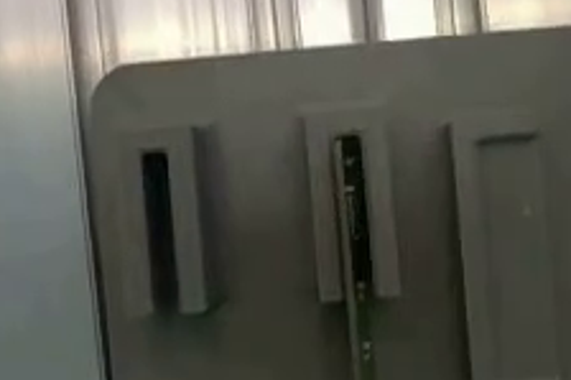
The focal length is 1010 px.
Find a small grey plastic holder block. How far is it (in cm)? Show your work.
Location: (500, 182)
Edges: (462, 265), (551, 257)
Apparent span = √((551 − 462)² + (265 − 257)²) = 89 px
Physical span ≈ 1.8 cm
Distance = focal length × physical span / apparent span = 1010 × 1.8 / 89 = 20.4 cm
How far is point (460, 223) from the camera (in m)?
0.199
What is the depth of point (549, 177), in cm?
20.7
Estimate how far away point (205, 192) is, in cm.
19.8
